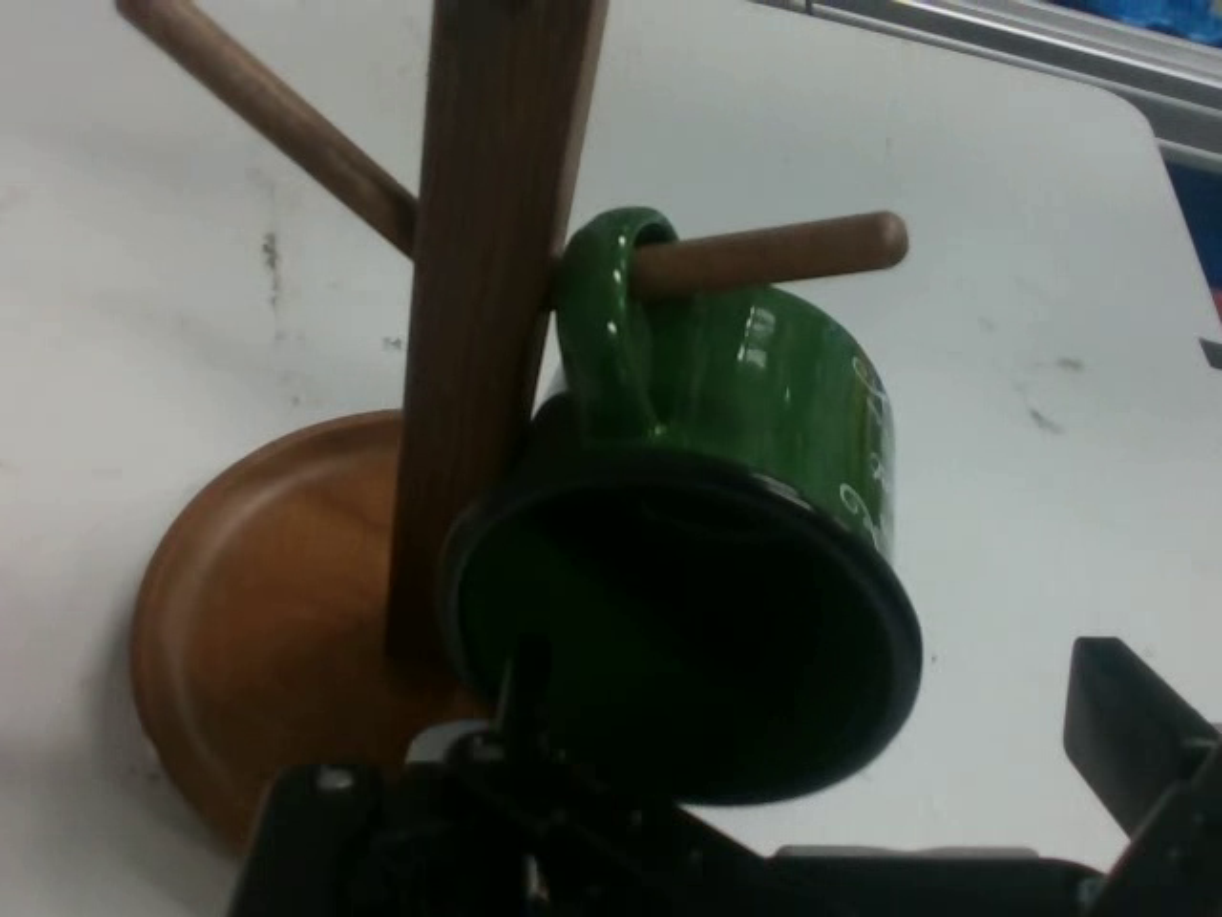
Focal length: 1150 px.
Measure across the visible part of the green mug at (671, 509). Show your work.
Real size ≈ 7.4 cm
Edge pixels: (524, 451), (909, 605)
Size in the image = √((909 - 524)² + (605 - 451)²) = 415 px
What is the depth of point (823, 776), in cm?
22.3
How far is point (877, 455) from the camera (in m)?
0.226
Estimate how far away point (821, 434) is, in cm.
21.1
